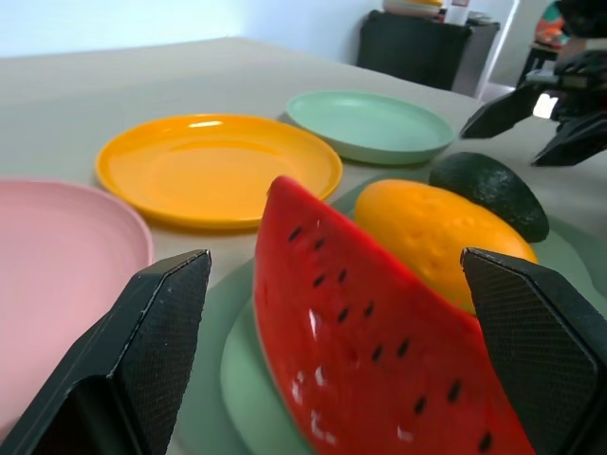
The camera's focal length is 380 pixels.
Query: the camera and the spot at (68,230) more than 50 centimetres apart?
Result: No
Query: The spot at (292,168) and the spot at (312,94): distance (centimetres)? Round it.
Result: 21 centimetres
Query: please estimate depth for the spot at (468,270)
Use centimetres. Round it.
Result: 10 centimetres
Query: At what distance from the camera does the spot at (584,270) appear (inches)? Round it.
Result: 10 inches
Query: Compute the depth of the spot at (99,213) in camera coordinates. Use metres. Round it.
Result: 0.24 metres
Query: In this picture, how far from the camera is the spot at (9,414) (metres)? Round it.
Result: 0.15 metres
